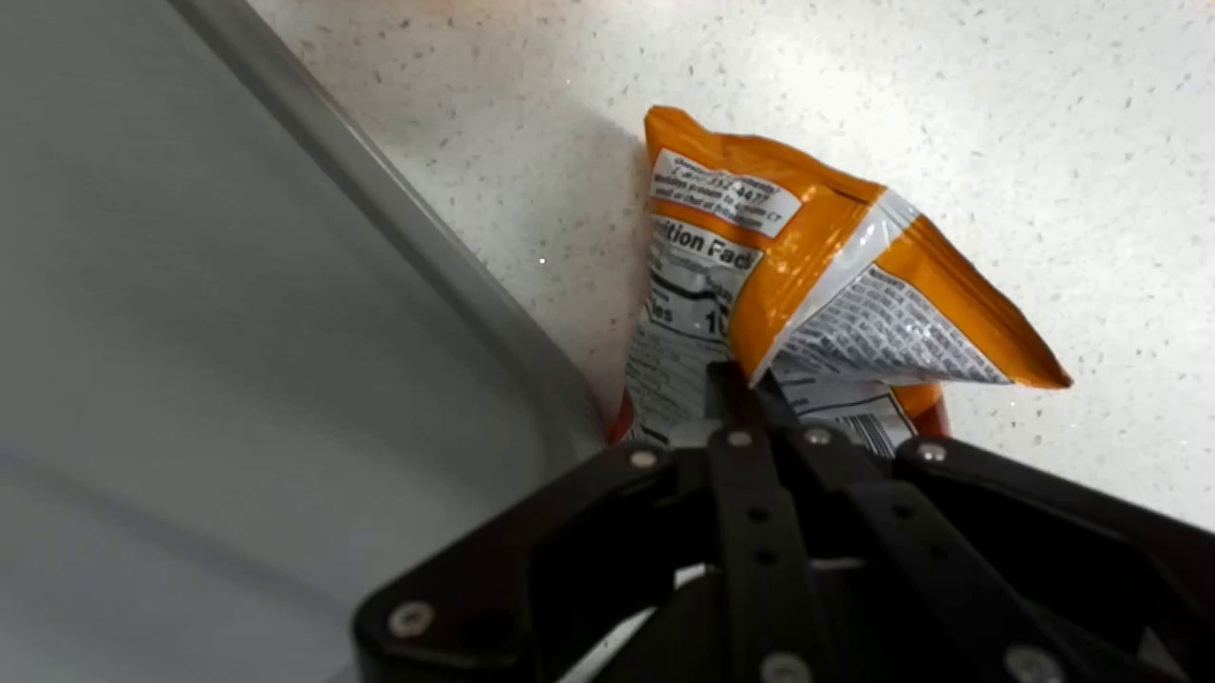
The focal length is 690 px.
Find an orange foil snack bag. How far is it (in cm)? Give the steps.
Position in the image: (816, 286)
Edge pixels: (650, 273), (1016, 309)
Span in the image = sqrt((1016 - 650)^2 + (309 - 273)^2) = 368 px
True span ≈ 8.3 cm
Depth = focal length * true span / span in the image = 690 * 8.3 / 368 = 15.6 cm
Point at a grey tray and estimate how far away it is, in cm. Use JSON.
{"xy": [292, 396], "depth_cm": 23.4}
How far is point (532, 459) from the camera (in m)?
0.241
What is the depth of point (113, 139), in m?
0.214
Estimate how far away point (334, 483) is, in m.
0.241
